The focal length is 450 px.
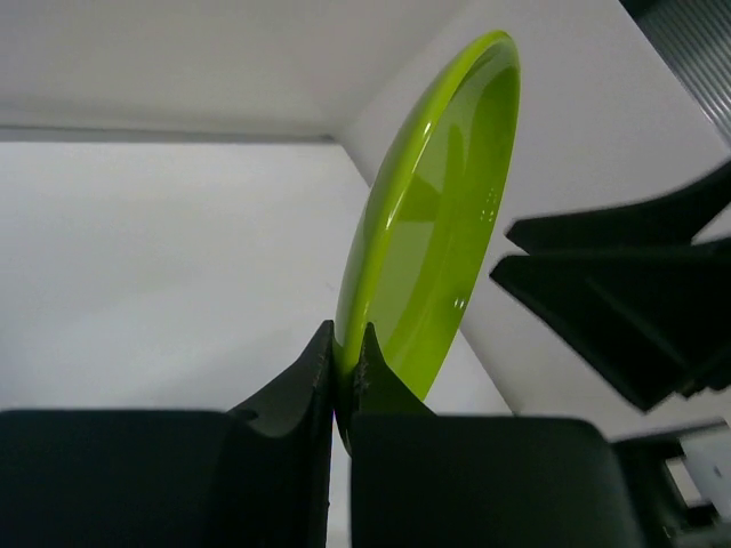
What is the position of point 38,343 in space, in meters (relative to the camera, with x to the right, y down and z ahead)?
(-0.304, 0.060, 0.412)

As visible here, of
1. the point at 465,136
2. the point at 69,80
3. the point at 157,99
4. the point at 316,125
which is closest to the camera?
the point at 465,136

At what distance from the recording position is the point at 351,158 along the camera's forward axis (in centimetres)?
101.2

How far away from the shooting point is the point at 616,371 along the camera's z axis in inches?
6.95

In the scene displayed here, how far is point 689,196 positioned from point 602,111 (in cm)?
61.5

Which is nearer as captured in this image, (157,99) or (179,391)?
(179,391)

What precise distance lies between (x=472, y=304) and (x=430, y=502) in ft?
3.10

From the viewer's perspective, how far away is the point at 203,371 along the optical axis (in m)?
0.51

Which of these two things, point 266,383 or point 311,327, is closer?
point 266,383

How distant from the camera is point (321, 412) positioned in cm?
7.5

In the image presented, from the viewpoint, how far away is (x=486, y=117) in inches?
7.63

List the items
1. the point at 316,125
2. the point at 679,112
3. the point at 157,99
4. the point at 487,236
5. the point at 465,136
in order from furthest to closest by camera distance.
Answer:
the point at 316,125, the point at 679,112, the point at 157,99, the point at 487,236, the point at 465,136

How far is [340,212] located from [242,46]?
1.141 feet

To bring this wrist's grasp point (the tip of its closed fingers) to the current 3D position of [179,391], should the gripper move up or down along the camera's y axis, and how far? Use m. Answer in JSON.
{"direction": "down", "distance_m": 0.105}

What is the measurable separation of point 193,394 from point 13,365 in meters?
0.17

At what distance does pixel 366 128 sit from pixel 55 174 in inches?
24.61

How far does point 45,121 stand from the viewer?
531mm

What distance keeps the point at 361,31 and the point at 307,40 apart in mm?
105

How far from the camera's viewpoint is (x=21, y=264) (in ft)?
1.43

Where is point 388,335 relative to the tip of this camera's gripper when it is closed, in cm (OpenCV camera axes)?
(1.7, 0.9, 5.2)

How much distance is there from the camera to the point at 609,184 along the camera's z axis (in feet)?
2.50

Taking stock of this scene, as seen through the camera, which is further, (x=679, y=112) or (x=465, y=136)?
(x=679, y=112)

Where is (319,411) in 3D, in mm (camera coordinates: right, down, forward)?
(-8, 23, 76)

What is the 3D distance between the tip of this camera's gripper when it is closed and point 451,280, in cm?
9.3

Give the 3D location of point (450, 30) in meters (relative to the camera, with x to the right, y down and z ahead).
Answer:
(0.159, -0.464, 0.833)

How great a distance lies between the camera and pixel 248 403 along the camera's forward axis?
81 mm

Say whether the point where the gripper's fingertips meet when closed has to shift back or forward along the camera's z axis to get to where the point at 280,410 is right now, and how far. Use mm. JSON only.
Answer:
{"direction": "back", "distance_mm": 73}
